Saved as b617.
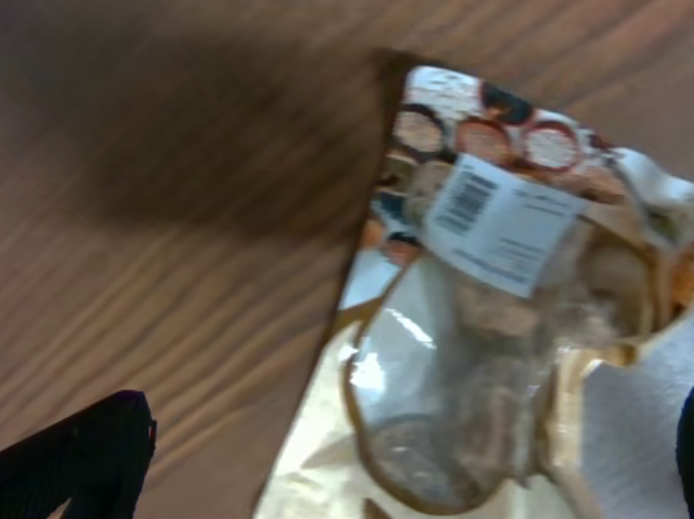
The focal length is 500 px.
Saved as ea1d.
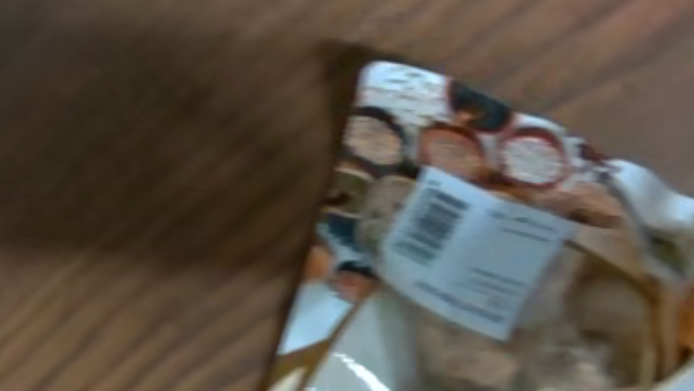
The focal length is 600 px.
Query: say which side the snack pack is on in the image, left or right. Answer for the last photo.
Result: right
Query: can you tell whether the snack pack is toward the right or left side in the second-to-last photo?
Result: right
